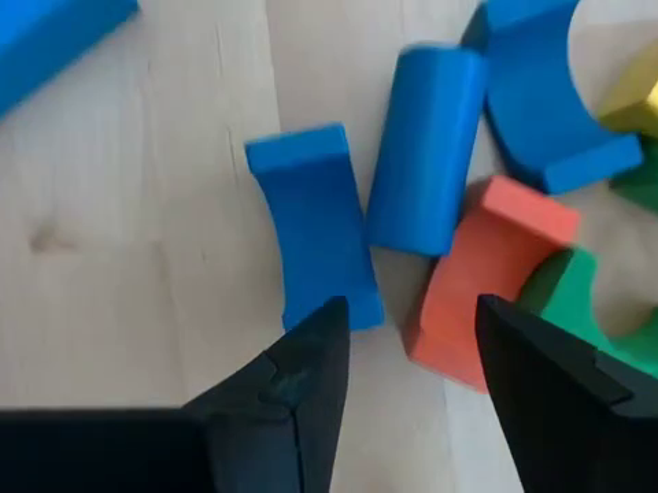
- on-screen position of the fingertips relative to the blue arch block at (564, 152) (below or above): Below.
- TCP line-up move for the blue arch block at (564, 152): Right: 4.9cm; up: 3.6cm.
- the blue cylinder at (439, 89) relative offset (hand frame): Right: 1.1cm; up: 5.4cm; forward: 4.2cm.
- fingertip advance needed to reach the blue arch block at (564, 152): 3.8cm.
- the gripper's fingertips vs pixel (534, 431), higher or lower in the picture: Higher.
